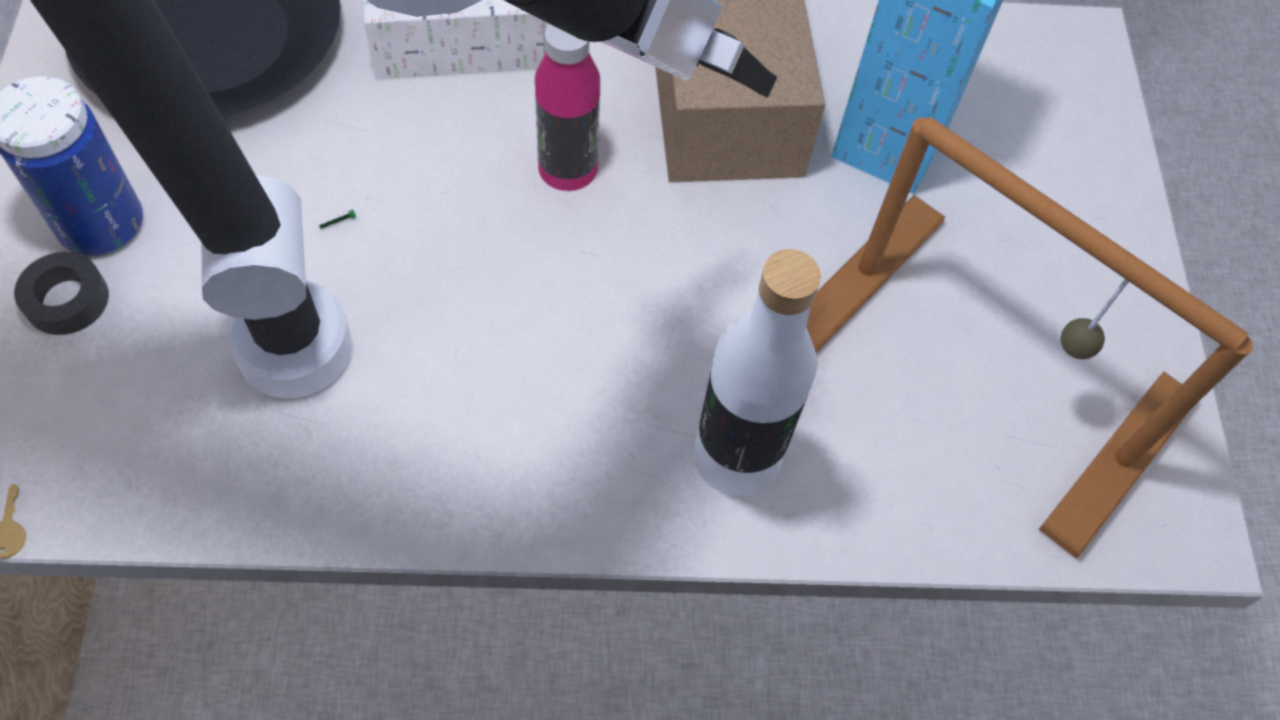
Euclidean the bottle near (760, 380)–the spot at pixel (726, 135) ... 27.2 cm
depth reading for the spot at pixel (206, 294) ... 70.5 cm
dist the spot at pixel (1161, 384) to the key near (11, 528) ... 78.0 cm
